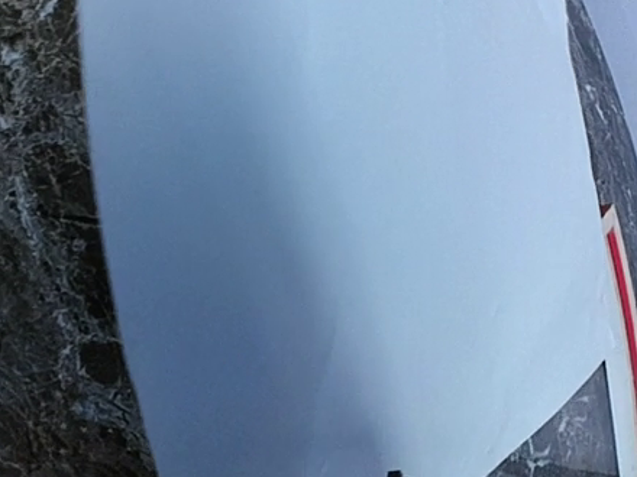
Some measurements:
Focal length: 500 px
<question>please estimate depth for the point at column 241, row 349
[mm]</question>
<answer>Roughly 182mm.</answer>
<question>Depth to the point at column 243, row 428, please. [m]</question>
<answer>0.179m or so.</answer>
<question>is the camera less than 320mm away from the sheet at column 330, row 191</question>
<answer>yes</answer>
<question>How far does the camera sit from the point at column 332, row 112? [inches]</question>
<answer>The depth is 8.6in.</answer>
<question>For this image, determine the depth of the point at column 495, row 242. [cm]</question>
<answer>Looks like 27.2cm.</answer>
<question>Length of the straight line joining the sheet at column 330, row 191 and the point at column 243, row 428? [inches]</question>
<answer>It's about 4.1in.</answer>
